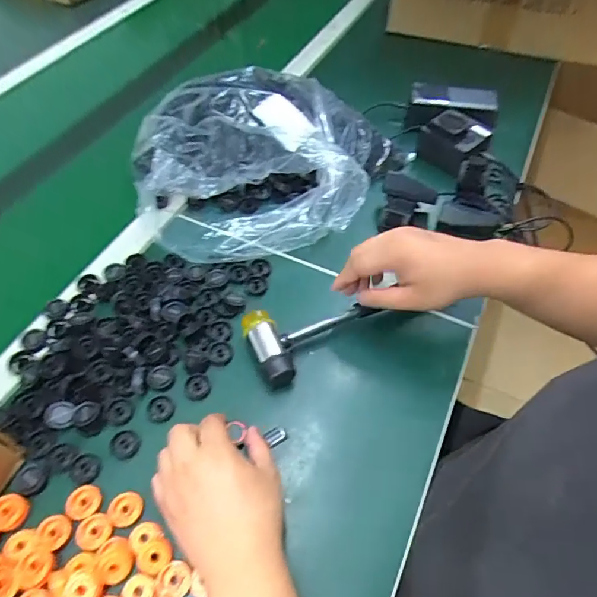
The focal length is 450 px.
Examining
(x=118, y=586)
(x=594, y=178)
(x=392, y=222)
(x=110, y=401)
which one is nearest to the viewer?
(x=118, y=586)

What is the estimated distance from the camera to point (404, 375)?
0.468 meters

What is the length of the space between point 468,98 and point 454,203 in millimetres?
199

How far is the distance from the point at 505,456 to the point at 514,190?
426 millimetres

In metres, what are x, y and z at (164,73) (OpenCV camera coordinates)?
(-0.392, -0.659, 1.317)

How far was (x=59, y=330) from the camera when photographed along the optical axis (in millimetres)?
490

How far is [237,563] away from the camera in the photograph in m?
0.297

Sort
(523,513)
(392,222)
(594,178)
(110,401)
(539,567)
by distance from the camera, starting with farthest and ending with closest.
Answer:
1. (594,178)
2. (392,222)
3. (110,401)
4. (523,513)
5. (539,567)

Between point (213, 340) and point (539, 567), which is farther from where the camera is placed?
point (213, 340)

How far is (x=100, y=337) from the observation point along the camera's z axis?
463 mm

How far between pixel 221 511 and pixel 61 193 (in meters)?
0.775

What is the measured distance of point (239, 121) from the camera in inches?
22.95

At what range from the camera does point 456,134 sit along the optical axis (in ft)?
1.967

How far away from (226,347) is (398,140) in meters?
0.395

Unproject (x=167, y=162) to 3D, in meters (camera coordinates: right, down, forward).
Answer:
(-0.161, -0.168, 0.555)

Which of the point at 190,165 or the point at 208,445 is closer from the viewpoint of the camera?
the point at 208,445

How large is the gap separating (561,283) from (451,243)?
3.94 inches

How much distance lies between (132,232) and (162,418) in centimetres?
26.5

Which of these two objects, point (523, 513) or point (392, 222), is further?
point (392, 222)

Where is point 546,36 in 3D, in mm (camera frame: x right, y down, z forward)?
(427, -452, 776)

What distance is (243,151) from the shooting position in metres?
0.561

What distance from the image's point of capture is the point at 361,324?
1.585 ft

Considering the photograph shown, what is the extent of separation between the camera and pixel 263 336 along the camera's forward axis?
447mm
